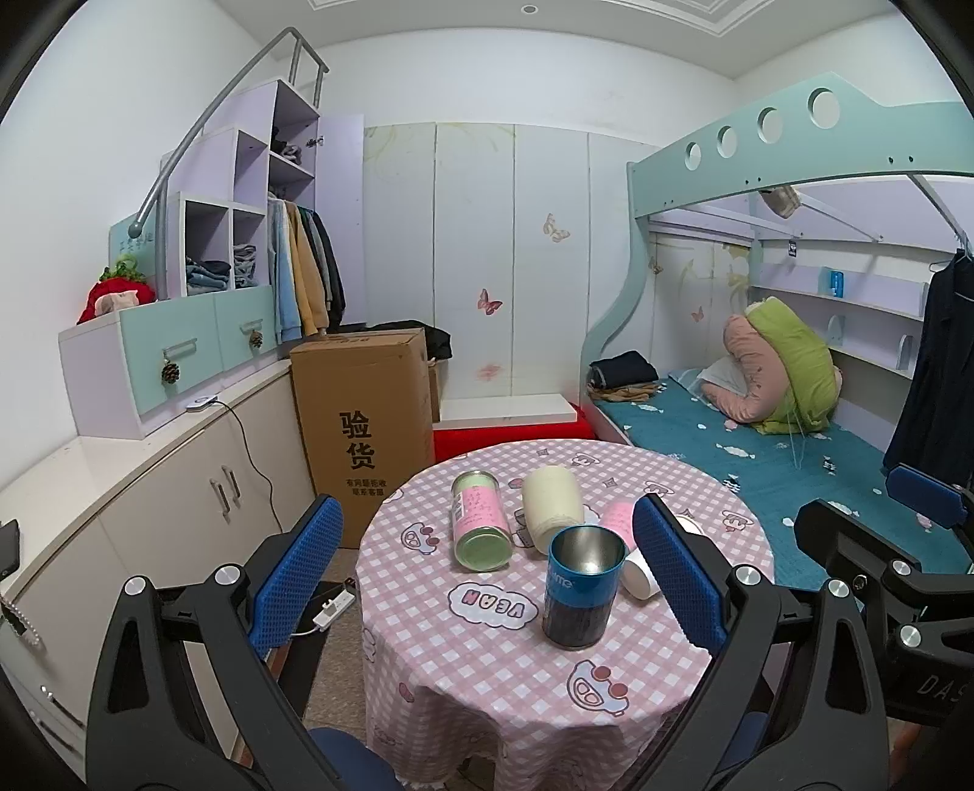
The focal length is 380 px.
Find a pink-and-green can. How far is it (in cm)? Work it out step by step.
Position in the image: (478, 519)
Edges: (451, 524), (506, 518)
Span in the image = √((506 - 451)² + (524 - 518)²) = 55 px
Actual span ≈ 6.4 cm
Depth = focal length × actual span / span in the image = 380 × 6.4 / 55 = 44.2 cm
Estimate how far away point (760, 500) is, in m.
0.874
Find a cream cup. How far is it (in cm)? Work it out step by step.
Position in the image: (552, 505)
Edges: (524, 513), (583, 504)
Span in the image = √((583 - 524)² + (513 - 504)²) = 60 px
Actual span ≈ 7.3 cm
Depth = focal length × actual span / span in the image = 380 × 7.3 / 60 = 46.2 cm
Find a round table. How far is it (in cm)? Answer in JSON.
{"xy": [487, 680], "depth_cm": 25.9}
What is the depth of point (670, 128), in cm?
159.8
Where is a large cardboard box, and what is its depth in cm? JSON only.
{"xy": [364, 421], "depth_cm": 122.0}
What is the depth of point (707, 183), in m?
1.047
